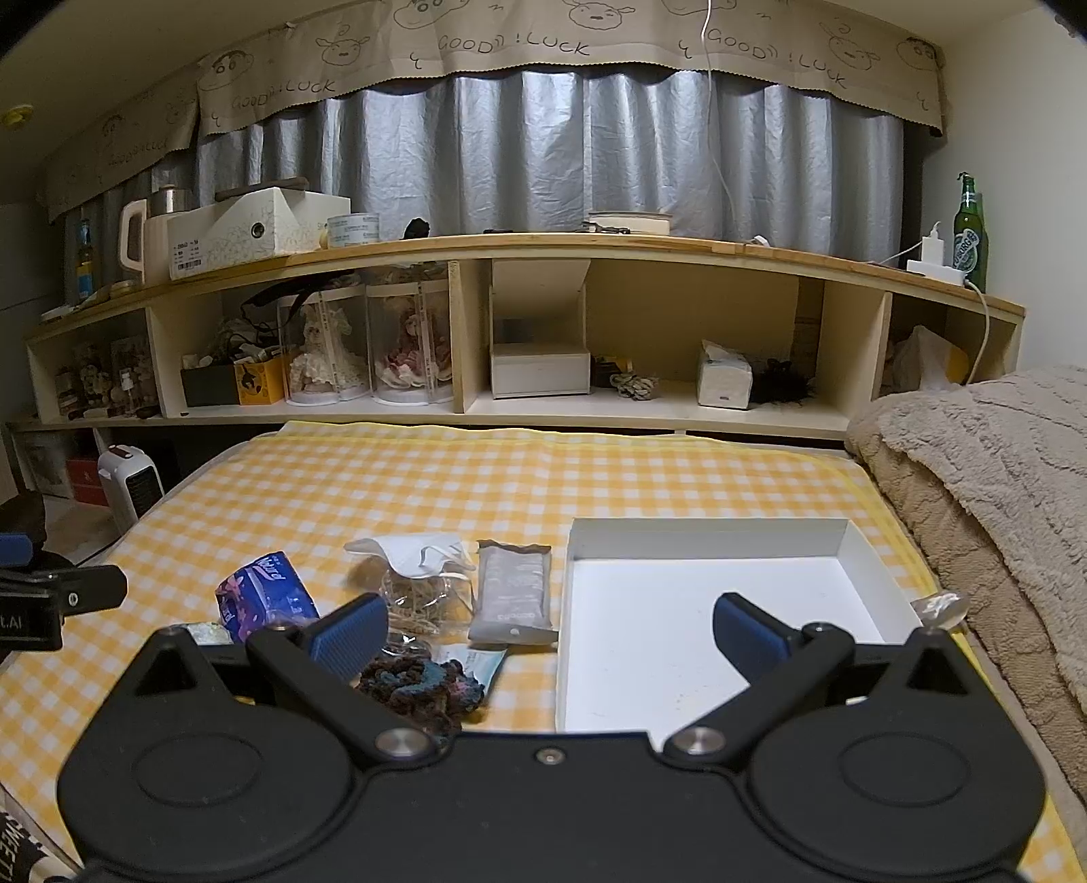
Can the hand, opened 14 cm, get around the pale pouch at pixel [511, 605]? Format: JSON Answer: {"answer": true}
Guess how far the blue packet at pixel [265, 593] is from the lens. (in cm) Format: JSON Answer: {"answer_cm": 38.2}
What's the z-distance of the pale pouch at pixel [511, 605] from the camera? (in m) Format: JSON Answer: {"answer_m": 0.450}
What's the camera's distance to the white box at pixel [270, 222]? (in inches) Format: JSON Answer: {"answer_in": 25.3}
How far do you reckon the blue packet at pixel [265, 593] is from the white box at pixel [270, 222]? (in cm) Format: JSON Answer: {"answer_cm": 60.5}
